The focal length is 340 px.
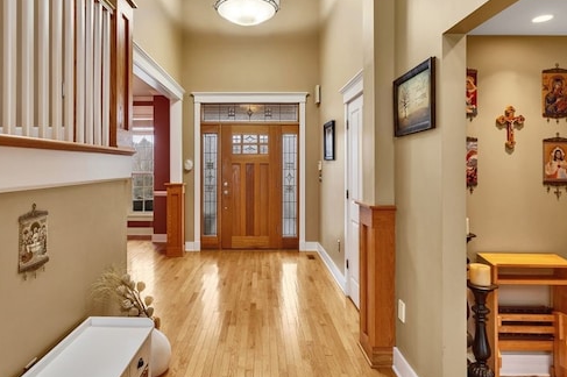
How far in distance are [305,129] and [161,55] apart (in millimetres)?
2565

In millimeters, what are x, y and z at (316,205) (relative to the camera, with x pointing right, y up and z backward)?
(533, -272, -5857)

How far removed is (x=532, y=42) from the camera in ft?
8.74

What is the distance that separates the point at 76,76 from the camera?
5.67 feet

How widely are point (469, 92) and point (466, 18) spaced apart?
1145 mm

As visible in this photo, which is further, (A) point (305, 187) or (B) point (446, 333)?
(A) point (305, 187)

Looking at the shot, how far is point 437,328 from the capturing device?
1.98 m

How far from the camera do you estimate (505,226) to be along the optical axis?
9.00ft

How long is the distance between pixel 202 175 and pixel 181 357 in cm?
350

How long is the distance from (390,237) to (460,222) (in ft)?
2.14

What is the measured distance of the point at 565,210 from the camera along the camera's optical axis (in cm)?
275

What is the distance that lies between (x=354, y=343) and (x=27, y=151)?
260 centimetres

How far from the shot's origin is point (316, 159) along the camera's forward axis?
5.78 metres

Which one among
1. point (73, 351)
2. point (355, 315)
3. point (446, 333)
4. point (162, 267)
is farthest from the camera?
point (162, 267)

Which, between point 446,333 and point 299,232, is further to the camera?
point 299,232

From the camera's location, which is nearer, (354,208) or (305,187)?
(354,208)

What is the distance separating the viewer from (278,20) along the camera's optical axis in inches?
218

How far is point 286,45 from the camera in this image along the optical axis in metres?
5.62

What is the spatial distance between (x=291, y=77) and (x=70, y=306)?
15.9 feet

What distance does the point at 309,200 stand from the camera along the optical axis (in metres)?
5.84

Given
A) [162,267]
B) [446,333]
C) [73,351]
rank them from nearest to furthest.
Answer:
1. [73,351]
2. [446,333]
3. [162,267]

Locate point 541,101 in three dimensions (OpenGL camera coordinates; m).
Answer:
(1.96, 0.67, -2.71)

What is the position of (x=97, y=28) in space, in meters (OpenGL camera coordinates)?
(-1.10, 0.94, -1.87)
